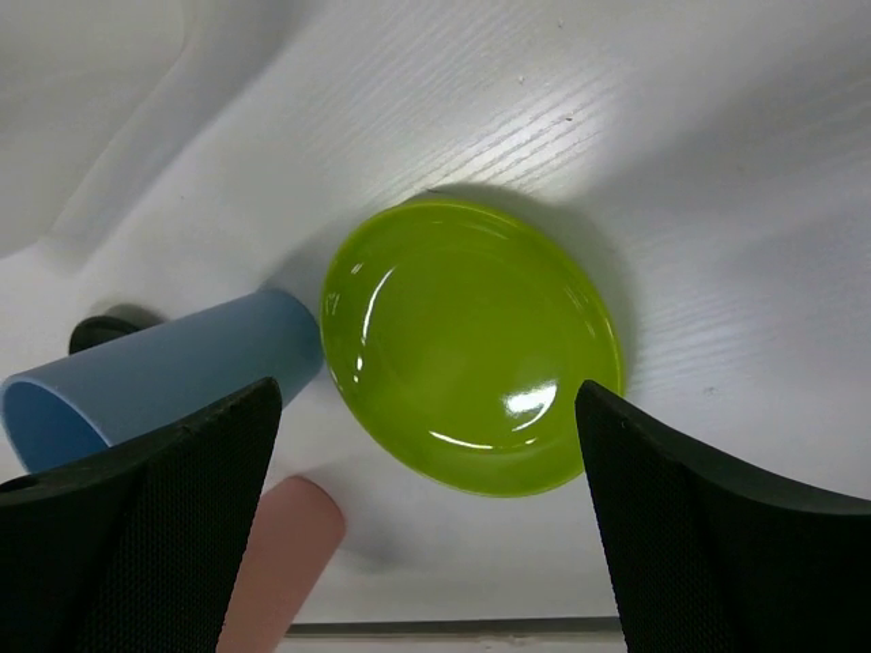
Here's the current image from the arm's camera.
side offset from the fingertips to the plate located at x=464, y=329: Right by 0.013 m.
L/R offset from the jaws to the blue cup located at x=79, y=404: Left by 0.125 m.
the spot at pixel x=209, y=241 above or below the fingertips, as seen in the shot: Above.
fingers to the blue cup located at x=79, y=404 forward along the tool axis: 0.016 m.
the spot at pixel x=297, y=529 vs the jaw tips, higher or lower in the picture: Lower.
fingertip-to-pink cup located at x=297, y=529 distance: 0.229 m.
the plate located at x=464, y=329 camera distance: 0.250 m.
